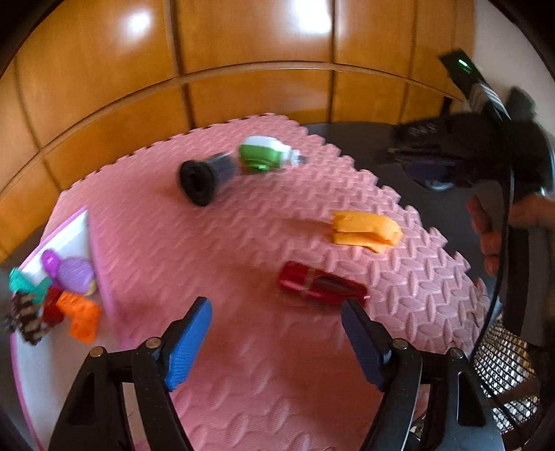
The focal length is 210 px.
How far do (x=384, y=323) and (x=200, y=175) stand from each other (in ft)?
0.754

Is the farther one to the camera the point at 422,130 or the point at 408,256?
the point at 408,256

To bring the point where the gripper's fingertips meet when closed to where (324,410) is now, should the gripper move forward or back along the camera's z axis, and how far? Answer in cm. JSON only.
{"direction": "back", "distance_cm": 1.9}

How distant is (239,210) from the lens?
237 mm

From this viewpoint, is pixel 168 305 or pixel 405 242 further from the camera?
pixel 405 242

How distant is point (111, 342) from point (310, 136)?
0.431m

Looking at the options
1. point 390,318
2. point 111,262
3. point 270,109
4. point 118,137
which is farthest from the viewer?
point 270,109

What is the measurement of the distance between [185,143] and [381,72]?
637 mm

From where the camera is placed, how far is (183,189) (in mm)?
236

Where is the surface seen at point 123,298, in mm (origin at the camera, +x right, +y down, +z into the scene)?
(-148, 54, 164)

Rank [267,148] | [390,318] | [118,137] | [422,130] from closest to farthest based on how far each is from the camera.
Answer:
1. [422,130]
2. [390,318]
3. [267,148]
4. [118,137]

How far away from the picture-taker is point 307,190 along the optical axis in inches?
10.23

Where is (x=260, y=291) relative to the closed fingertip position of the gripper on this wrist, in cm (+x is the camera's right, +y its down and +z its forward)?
(-1.3, 0.6, 4.5)

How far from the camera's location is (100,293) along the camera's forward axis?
16.1cm

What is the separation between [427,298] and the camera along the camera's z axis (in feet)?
0.528

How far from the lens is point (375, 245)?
19.8cm

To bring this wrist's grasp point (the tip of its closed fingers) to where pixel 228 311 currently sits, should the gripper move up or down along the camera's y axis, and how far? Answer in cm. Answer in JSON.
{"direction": "down", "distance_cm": 2.1}

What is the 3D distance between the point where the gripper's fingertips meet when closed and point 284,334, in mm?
41

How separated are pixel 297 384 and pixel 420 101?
3.413 ft

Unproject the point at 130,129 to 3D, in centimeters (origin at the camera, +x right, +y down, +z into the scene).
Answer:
(-31.4, -24.4, 33.2)

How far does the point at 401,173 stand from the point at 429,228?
148 mm

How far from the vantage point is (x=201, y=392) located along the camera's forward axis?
119 millimetres

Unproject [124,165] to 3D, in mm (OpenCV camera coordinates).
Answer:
(-307, -156, 332)

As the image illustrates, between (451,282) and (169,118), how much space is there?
55.8cm

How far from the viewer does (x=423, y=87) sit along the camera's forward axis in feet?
1.800

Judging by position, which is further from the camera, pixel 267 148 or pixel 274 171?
pixel 274 171

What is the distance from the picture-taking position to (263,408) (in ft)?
0.373
